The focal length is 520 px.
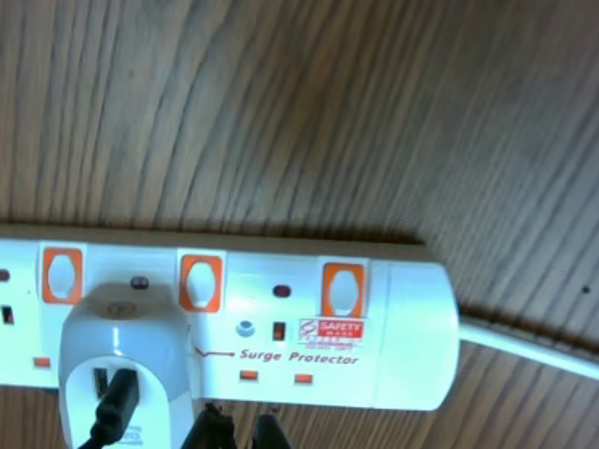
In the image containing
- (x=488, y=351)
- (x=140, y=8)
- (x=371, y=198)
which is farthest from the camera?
(x=488, y=351)

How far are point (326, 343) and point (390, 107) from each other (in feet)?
0.320

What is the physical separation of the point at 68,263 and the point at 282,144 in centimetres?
9.8

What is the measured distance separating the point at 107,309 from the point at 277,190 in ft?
0.274

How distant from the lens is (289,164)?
216 millimetres

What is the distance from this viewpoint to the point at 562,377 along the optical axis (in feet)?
0.842

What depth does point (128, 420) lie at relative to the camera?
0.534ft

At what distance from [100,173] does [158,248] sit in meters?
0.043

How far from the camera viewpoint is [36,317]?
204mm

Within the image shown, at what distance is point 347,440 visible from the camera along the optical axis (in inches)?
10.47

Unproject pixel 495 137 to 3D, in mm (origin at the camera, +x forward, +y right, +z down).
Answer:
(216, 77, -34)

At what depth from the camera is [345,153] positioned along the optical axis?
0.216m

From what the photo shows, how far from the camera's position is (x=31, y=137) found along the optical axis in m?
0.208

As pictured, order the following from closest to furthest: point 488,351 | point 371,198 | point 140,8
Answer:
point 140,8 → point 371,198 → point 488,351

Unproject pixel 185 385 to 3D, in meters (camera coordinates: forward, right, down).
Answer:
(0.188, -0.042, 0.060)

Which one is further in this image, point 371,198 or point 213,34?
point 371,198

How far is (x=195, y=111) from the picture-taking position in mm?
208

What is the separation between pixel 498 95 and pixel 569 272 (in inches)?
3.35

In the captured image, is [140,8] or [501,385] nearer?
[140,8]

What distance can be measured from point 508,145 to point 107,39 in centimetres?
16.4

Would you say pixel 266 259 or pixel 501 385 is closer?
pixel 266 259

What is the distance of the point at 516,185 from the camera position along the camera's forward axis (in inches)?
8.79

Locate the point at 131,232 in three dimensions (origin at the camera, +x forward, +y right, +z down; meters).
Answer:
(0.215, -0.071, 0.003)
